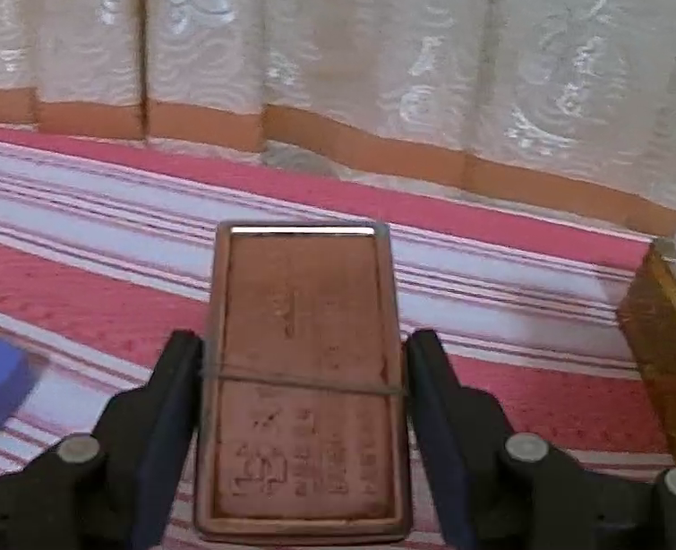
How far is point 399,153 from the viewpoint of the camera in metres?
0.398

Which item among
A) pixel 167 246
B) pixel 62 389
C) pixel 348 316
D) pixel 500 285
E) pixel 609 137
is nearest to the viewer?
pixel 348 316

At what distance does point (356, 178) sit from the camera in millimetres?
414

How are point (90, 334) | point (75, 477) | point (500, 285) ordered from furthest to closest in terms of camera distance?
point (500, 285), point (90, 334), point (75, 477)

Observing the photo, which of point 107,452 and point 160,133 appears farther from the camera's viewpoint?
point 160,133

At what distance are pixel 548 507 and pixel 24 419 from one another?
0.191 m

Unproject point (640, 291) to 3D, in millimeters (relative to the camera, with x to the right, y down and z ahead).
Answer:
(180, 15, 291)

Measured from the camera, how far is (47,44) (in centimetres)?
34.3

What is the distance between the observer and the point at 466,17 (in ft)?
1.081

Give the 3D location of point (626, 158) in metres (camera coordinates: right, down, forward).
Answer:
(0.236, -0.087, 0.395)

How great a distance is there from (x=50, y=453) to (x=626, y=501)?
9.1 centimetres

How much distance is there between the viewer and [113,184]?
0.342m

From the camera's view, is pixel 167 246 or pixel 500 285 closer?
pixel 167 246

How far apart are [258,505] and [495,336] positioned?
8.37 inches

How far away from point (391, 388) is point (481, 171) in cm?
33.8

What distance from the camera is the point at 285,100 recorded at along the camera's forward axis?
1.315 ft

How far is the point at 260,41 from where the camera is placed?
35.5 cm

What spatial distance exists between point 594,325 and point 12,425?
12.14 inches

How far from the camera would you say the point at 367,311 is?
0.120 metres

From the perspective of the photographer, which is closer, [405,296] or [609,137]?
[405,296]

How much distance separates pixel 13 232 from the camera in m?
0.277

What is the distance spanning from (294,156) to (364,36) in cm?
11.5

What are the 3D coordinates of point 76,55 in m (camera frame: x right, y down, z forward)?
(-0.195, -0.159, 0.350)
